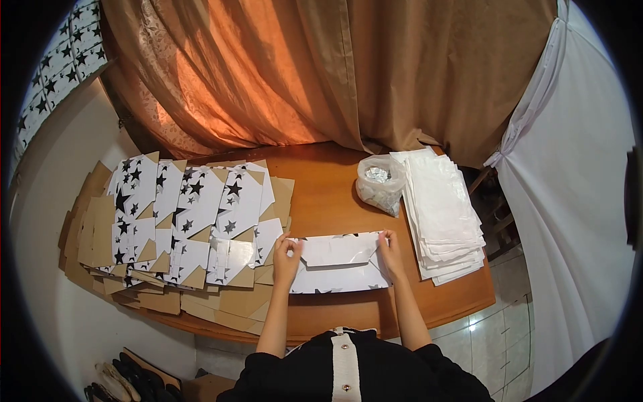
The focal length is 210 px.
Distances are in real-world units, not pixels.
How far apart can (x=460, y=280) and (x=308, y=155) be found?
75.0cm

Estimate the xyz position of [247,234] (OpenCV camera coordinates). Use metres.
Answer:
(-0.245, 0.111, 0.604)

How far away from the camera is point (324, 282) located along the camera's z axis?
0.477m

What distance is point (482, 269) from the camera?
1.763ft

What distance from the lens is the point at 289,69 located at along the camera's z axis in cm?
52.5

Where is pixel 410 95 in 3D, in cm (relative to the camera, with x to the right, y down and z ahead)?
(32.1, -39.5, 67.3)

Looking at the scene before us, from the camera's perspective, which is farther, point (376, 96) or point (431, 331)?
point (431, 331)

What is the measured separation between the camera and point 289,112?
723 mm

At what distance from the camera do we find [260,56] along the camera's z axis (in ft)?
1.548

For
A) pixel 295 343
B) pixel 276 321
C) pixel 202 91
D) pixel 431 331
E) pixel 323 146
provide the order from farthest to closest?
pixel 431 331 > pixel 323 146 > pixel 202 91 > pixel 295 343 > pixel 276 321

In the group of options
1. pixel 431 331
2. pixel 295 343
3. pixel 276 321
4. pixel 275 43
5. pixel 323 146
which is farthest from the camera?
pixel 431 331

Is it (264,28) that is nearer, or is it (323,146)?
(264,28)

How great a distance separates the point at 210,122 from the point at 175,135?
10.88 inches

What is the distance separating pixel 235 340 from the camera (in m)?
0.474

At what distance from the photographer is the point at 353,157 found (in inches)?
32.39

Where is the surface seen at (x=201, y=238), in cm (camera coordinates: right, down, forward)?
(-37.2, 11.9, 52.5)

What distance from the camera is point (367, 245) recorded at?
0.504 meters

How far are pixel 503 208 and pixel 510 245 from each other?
0.923ft

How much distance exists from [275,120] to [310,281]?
1.784ft

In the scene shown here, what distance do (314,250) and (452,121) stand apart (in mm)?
758

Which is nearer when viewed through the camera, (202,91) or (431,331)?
(202,91)

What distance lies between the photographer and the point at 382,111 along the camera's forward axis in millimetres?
670

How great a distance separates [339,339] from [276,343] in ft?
0.451
